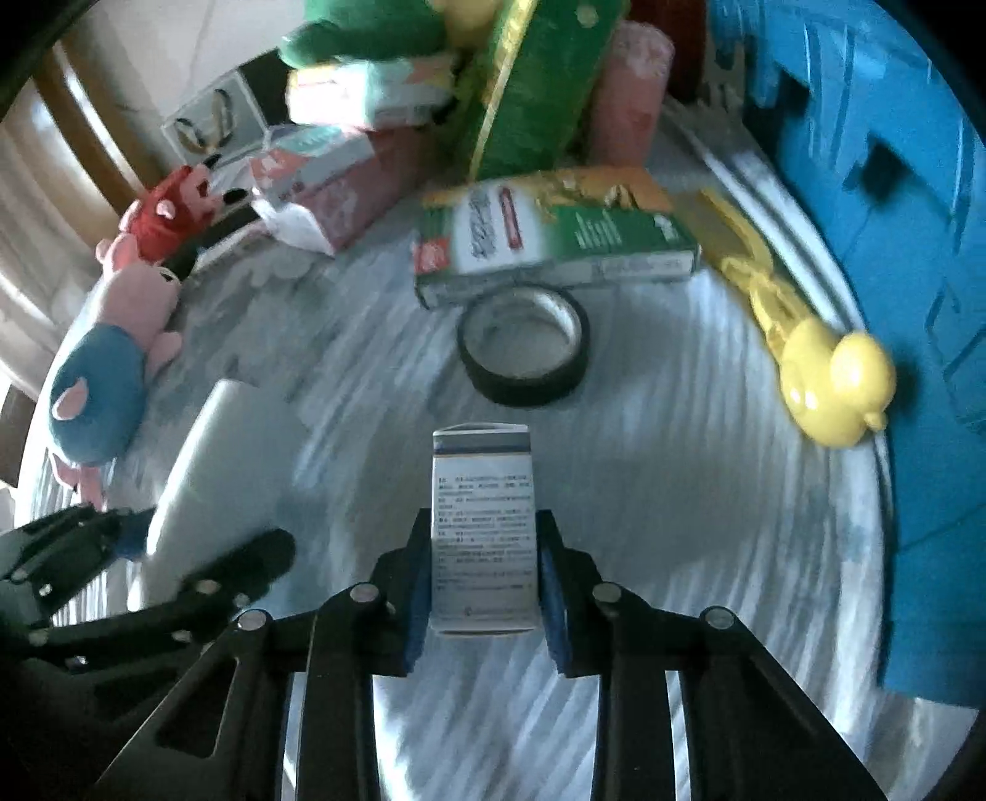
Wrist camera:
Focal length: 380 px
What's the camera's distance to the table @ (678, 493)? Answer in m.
0.127 metres
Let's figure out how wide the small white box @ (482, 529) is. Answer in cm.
2.9 centimetres
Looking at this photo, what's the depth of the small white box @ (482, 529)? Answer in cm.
9.9 centimetres
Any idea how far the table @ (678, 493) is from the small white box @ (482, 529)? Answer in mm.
78 millimetres
